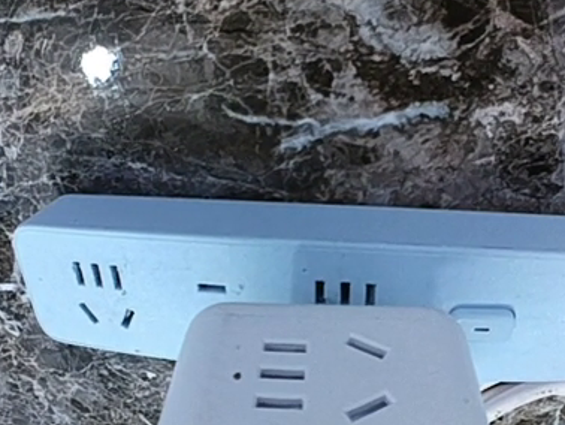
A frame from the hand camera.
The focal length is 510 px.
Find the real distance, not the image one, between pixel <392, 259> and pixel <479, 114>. Roughly 46mm.
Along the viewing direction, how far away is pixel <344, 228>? 126mm from the camera.
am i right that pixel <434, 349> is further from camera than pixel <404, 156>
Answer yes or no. no
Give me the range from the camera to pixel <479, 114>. Looks like 128mm.
